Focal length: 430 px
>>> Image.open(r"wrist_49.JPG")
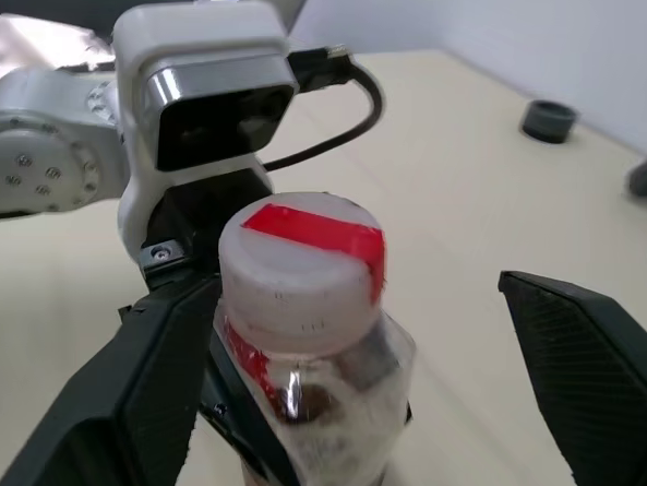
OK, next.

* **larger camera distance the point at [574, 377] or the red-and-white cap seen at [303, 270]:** The red-and-white cap seen at [303, 270].
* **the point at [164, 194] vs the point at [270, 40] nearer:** The point at [270, 40].
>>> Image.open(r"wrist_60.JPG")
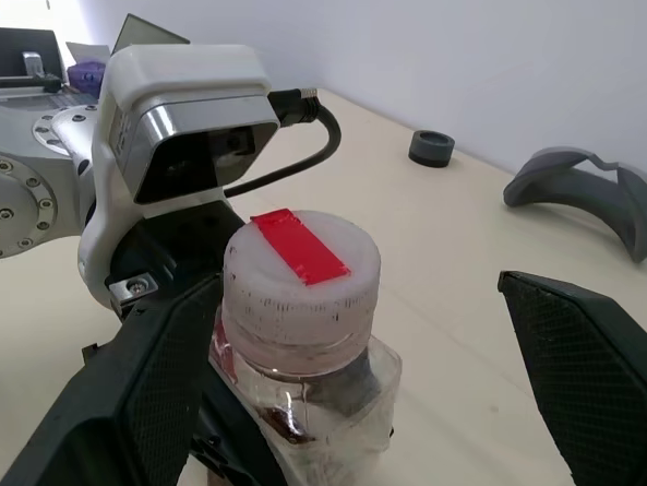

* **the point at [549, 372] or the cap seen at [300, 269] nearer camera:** The point at [549, 372].
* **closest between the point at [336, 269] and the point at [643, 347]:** The point at [643, 347].
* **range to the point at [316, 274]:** 10.9 cm.
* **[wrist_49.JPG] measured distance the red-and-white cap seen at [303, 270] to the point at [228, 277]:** 2.0 cm.
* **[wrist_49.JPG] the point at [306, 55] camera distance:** 16.2 cm.
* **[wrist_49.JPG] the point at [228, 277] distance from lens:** 10.3 cm.
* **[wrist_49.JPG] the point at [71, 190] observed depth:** 19.6 cm.
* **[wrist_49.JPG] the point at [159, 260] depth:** 15.3 cm.
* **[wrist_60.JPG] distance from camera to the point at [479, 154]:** 68.6 cm.
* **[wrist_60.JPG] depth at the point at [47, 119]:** 19.3 cm.
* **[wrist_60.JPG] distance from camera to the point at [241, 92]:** 12.4 cm.
